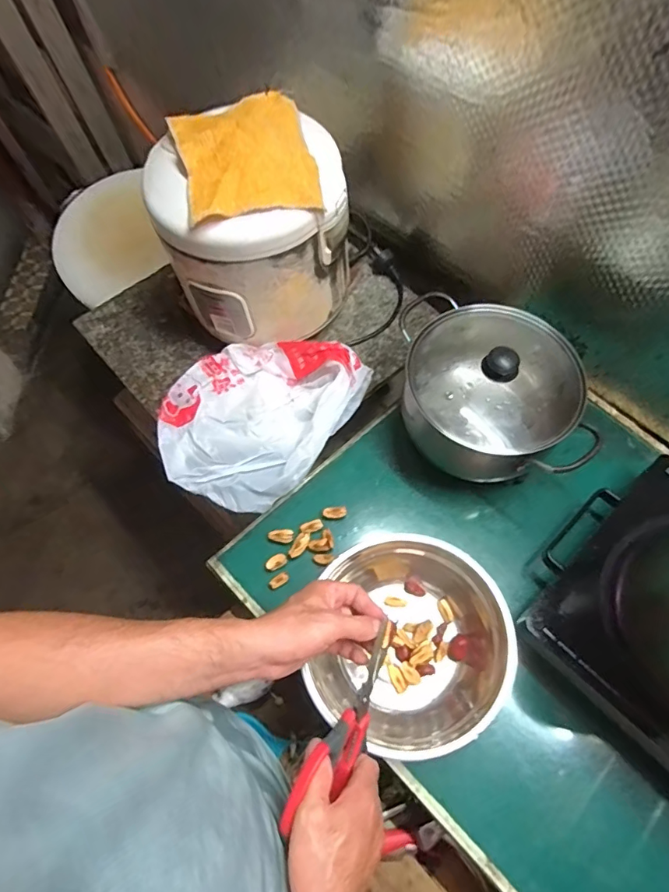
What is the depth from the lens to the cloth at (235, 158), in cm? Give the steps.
Edge pixels: (188, 197), (318, 167)
Physical size parallel to the image plane ≈ 16.1 cm
Size in pixels = sqrt((318 - 188)^2 + (197 - 167)^2) = 133 px
Focal length ≈ 480 px
Distance from the camera = focal length * physical size / size in pixels = 480 * 16.1 / 133 = 58.1 cm
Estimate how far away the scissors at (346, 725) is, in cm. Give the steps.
Edge pixels: (390, 630), (278, 829)
Physical size parallel to the image plane ≈ 20.6 cm
Size in pixels = sqrt((390 - 278)^2 + (829 - 630)^2) = 228 px
Distance from the camera = focal length * physical size / size in pixels = 480 * 20.6 / 228 = 43.4 cm
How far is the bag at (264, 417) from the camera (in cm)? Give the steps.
Edge pixels: (158, 411), (355, 411)
Physical size parallel to the image plane ≈ 28.5 cm
Size in pixels = 355 - 158 = 197 px
Distance from the camera = focal length * physical size / size in pixels = 480 * 28.5 / 197 = 69.4 cm
